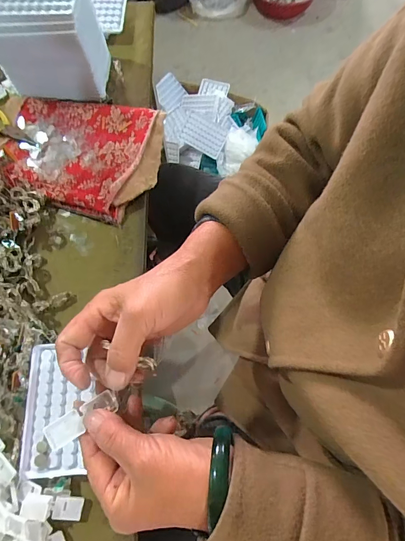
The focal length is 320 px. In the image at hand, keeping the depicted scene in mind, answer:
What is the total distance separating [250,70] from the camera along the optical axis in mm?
1374

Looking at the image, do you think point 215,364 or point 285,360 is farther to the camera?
point 215,364

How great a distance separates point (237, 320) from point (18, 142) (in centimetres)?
38.1

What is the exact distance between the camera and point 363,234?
19.9 centimetres

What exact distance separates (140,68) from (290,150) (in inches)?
12.98

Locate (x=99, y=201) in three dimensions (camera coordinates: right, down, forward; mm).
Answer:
(-132, -89, 417)

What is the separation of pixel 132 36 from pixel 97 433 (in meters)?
0.58

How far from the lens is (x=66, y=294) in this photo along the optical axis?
0.39m

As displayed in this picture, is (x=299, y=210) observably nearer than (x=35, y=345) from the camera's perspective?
Yes

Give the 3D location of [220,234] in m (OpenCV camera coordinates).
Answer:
(0.015, -0.031, 0.276)

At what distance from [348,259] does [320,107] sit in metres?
0.15

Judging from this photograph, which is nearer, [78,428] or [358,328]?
[358,328]

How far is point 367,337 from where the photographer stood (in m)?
0.21

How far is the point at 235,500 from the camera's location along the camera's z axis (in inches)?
7.98

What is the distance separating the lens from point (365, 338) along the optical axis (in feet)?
0.68

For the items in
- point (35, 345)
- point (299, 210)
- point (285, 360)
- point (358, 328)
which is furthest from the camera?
point (35, 345)

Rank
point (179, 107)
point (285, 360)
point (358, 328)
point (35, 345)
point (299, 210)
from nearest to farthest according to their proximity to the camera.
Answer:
point (358, 328) → point (285, 360) → point (299, 210) → point (35, 345) → point (179, 107)

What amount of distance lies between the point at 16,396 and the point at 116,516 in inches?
7.46

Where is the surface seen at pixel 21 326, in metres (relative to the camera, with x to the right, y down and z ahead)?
(-0.207, 0.064, 0.369)

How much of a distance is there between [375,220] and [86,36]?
0.47 meters

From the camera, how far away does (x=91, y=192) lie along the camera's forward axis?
42.1cm

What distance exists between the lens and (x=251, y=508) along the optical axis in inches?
7.99

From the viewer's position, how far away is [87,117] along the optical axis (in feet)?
1.50
